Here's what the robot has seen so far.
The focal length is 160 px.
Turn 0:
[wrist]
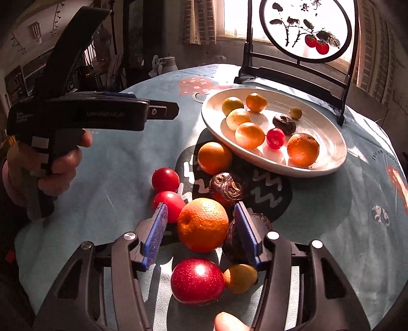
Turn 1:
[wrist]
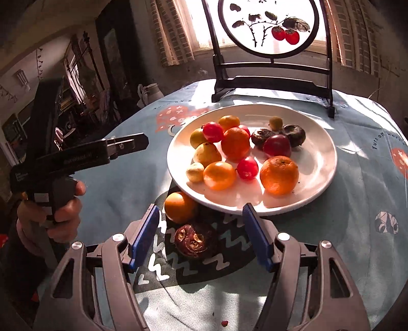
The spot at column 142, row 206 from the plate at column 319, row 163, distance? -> around 10 inches
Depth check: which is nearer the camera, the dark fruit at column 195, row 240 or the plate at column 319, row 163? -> the dark fruit
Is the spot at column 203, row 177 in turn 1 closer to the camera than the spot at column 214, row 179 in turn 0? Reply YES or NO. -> NO
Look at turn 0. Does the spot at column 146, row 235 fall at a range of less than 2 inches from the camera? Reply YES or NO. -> NO
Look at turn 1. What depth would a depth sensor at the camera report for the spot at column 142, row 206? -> around 8 inches
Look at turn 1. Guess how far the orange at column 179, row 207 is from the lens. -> around 6 inches
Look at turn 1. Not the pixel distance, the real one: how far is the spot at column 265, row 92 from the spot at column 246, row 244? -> around 18 inches
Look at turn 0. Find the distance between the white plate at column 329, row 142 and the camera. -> around 8 inches
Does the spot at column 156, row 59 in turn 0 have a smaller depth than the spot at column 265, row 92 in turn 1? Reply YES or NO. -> NO
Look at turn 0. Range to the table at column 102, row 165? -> around 8 inches
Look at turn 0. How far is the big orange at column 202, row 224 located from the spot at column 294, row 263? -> around 3 inches
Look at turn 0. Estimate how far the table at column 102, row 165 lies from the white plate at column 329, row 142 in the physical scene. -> around 15 inches
